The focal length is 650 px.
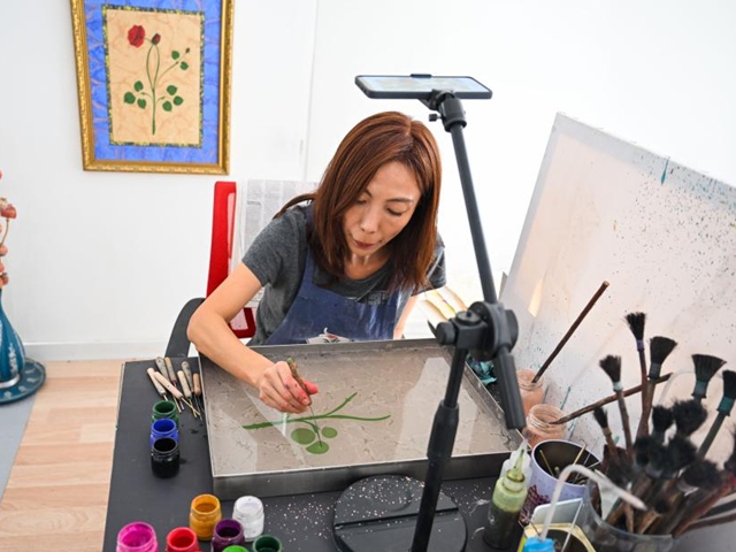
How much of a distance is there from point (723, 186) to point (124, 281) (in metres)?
2.17

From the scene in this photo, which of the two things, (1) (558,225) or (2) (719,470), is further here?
(1) (558,225)

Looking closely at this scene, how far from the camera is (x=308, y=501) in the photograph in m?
1.02

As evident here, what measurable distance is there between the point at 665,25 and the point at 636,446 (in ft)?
7.25

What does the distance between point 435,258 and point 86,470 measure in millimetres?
1387

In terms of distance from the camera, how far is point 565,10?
243 centimetres

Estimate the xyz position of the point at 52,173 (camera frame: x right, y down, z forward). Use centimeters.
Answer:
(-113, -37, 227)

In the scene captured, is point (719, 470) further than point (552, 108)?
No

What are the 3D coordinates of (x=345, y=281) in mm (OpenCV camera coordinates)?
(-56, 13, 1595)

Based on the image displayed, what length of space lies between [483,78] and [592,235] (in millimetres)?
1459

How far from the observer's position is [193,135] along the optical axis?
91.6 inches

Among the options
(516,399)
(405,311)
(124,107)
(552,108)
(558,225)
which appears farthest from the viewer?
(552,108)

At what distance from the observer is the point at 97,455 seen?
2186 millimetres

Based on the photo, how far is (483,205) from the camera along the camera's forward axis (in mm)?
2756

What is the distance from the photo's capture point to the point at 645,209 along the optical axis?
3.59ft

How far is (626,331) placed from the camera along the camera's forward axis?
112 centimetres

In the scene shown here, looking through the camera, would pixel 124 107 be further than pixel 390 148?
Yes

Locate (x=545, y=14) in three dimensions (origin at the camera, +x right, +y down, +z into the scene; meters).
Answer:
(0.66, -0.97, 2.43)

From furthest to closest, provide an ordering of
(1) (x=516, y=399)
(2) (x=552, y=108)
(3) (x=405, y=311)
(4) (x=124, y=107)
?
1. (2) (x=552, y=108)
2. (4) (x=124, y=107)
3. (3) (x=405, y=311)
4. (1) (x=516, y=399)

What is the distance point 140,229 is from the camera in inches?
96.3

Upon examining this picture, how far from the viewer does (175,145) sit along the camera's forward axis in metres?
2.33

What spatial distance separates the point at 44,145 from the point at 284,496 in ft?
5.79

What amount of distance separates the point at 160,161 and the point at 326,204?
3.85 feet
